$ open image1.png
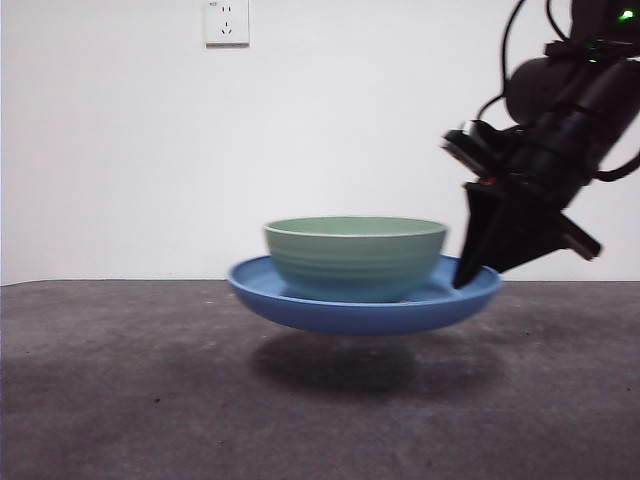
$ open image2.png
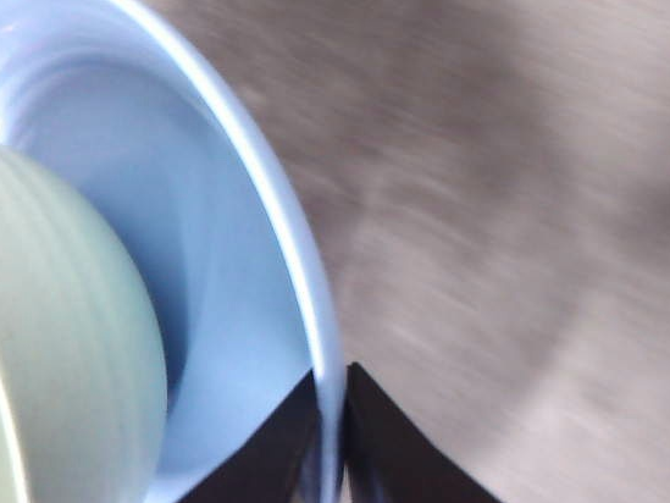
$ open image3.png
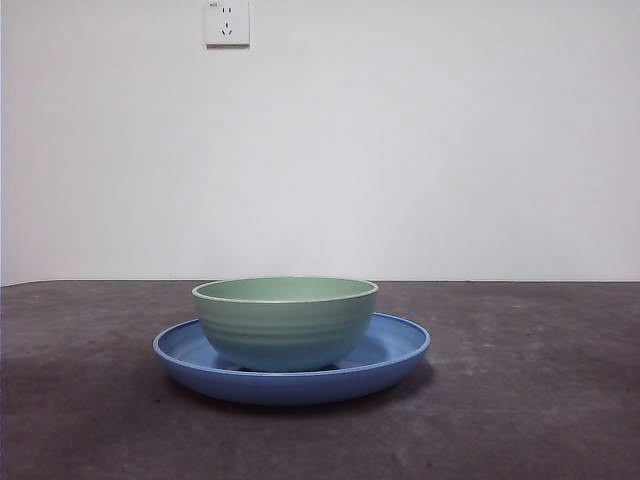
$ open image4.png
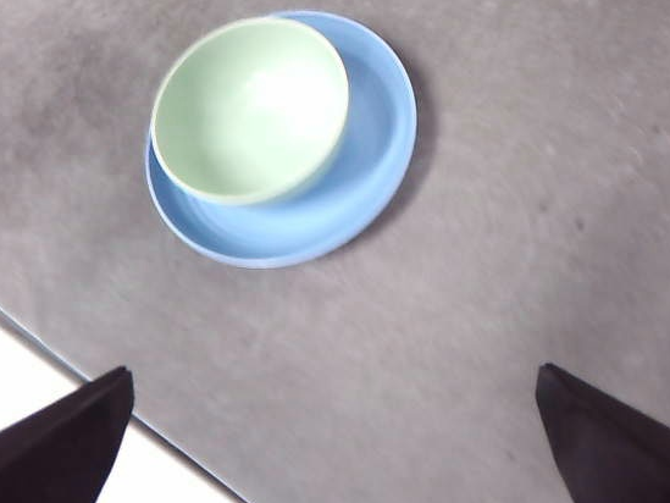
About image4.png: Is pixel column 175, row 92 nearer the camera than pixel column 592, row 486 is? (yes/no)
no
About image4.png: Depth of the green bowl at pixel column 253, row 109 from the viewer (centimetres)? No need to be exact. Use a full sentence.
From the lens, the green bowl at pixel column 253, row 109 is about 41 centimetres away.
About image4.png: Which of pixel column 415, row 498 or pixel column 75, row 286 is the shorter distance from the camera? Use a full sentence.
Looking at pixel column 415, row 498 and pixel column 75, row 286, what sits nearer the lens is pixel column 415, row 498.
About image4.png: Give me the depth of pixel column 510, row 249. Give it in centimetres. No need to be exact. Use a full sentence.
As far as I can tell, pixel column 510, row 249 is 35 centimetres from the camera.
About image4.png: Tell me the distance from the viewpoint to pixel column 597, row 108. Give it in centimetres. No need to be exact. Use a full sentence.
Pixel column 597, row 108 is at a depth of 37 centimetres.
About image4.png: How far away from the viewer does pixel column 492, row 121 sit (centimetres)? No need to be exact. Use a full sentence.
The distance from the camera to pixel column 492, row 121 is 38 centimetres.
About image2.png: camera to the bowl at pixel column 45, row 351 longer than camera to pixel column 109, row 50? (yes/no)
no
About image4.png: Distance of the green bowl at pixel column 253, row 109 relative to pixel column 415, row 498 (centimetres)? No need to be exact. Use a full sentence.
In the real scene, pixel column 415, row 498 and the green bowl at pixel column 253, row 109 are separated by 29 centimetres, point to point.
